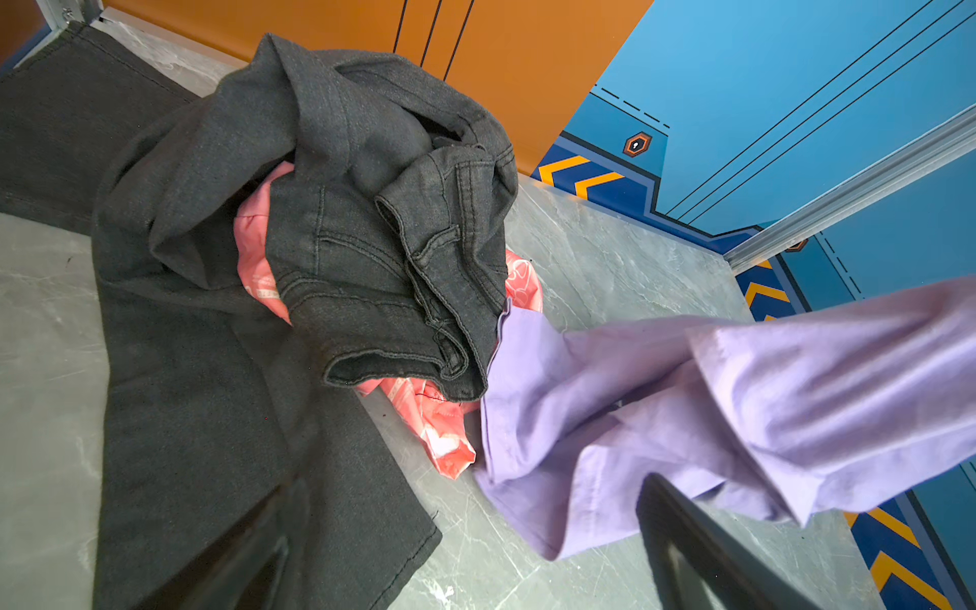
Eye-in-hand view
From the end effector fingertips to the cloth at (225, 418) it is 26.0 cm.
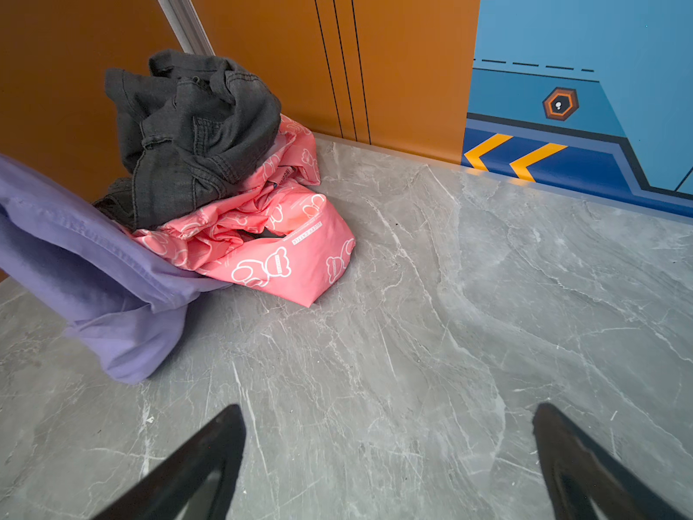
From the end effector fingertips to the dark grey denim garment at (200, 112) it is 38.6 cm.
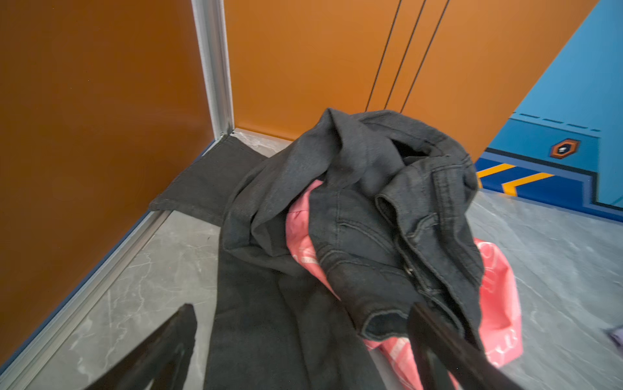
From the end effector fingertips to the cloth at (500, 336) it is 27.3 cm.
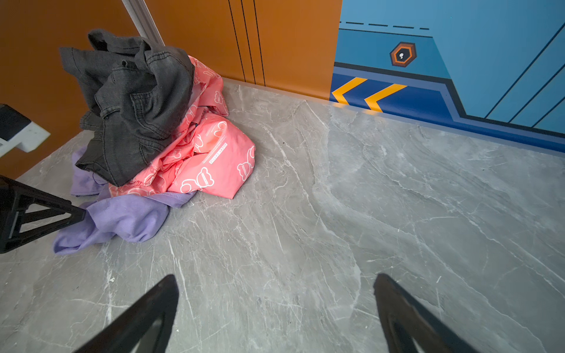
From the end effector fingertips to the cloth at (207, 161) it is 27.4 cm.
